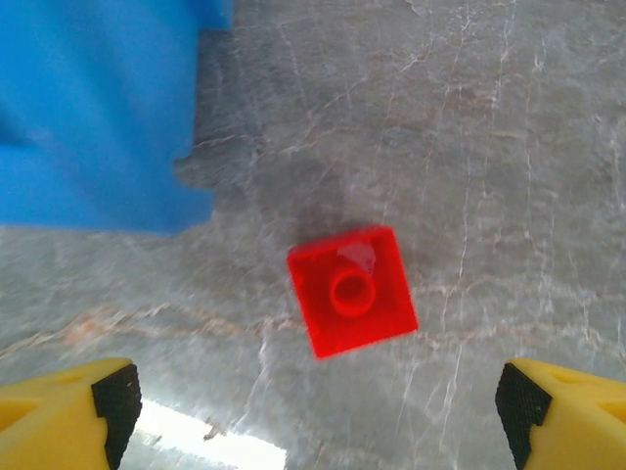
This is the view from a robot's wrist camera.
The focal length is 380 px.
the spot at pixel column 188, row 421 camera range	137mm
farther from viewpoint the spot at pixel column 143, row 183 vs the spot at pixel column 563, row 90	The spot at pixel column 563, row 90
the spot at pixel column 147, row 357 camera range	133mm
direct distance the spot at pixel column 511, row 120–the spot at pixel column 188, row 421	156mm
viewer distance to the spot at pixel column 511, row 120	131mm
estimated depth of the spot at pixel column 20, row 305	129mm
